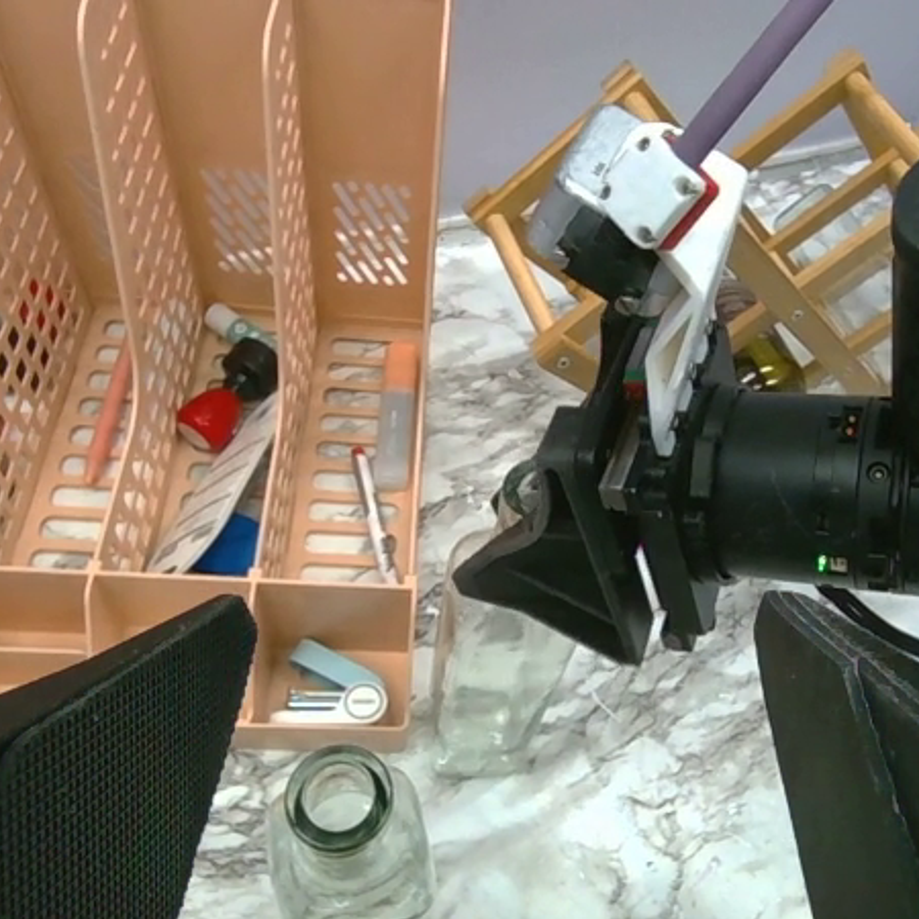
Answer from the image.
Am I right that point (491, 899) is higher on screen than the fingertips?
no
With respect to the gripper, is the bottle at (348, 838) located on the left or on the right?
left
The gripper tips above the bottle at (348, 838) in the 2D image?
yes
